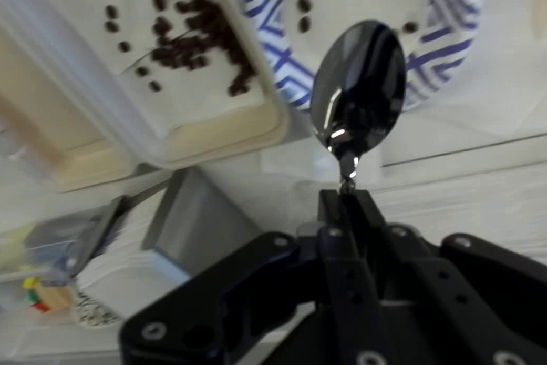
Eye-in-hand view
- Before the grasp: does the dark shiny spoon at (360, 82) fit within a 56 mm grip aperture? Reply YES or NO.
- YES.
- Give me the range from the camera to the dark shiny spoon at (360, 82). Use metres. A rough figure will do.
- ~0.14 m.
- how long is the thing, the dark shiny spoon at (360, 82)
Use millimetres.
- ~49 mm.
